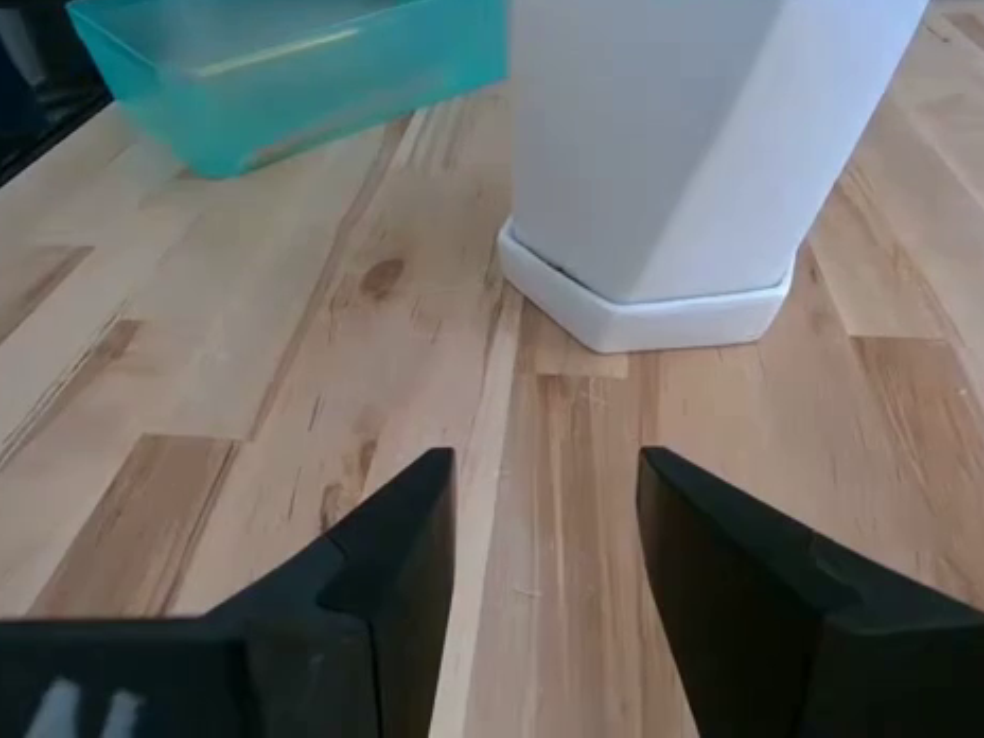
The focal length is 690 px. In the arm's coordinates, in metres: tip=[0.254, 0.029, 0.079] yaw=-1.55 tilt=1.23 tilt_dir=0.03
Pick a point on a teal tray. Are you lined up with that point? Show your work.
Teal tray: at (257, 62)
Spot straight below the gripper: (547, 728)
Gap right in the picture ≈ -0.137 m
Gap up in the picture ≈ 0.312 m
Picture right, in the arm's axes = (cos(yaw), sin(yaw)) = (cos(-1.55), sin(-1.55)) = (0.021, -1.000)
Picture up, in the arm's axes = (-sin(yaw), cos(yaw)) = (1.000, 0.021)
Move = gap right × picture right + gap up × picture up = -0.137 × (0.021, -1.000) + 0.312 × (1.000, 0.021) = (0.309, 0.144) m
Goal = tip + move = (0.254, 0.029) + (0.309, 0.144) = (0.563, 0.173) m
Distance to move = √(0.309² + 0.144²) = 0.341 m
Lined up (within 0.02 m)? 0.341 ≥ 0.02, so no
